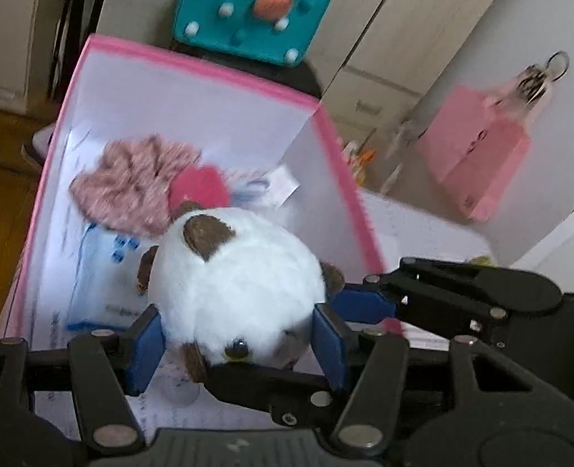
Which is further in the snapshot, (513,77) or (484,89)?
(484,89)

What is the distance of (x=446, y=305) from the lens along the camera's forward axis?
167mm

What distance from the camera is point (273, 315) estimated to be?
0.452 ft

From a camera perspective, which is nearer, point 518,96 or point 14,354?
point 14,354

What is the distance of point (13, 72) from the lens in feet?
3.088

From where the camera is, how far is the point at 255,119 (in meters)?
0.338

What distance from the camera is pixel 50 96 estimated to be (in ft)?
3.787

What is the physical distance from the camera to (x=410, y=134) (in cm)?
127.6

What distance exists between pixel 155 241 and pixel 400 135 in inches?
45.27

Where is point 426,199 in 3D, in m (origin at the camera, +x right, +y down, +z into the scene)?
(0.423, -0.098, 1.213)

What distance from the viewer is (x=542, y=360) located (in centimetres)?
12.9

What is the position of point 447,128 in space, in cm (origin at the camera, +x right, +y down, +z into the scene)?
(45.3, -28.5, 107.9)

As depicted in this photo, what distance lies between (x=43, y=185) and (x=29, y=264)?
3.9 cm

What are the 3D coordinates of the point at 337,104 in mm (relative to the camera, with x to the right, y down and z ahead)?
(162, -391, 1236)

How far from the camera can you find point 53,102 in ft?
3.798

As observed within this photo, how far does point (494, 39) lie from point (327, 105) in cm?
57.1

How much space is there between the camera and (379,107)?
1.286 metres

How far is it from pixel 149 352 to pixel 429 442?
0.082 meters

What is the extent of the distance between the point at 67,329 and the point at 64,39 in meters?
1.112

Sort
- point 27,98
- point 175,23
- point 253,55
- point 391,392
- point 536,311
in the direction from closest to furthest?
point 391,392 < point 536,311 < point 175,23 < point 253,55 < point 27,98

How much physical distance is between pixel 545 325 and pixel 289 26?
2.591 ft

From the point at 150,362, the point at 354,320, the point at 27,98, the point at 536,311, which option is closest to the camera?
the point at 150,362

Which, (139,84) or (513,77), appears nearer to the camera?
(139,84)
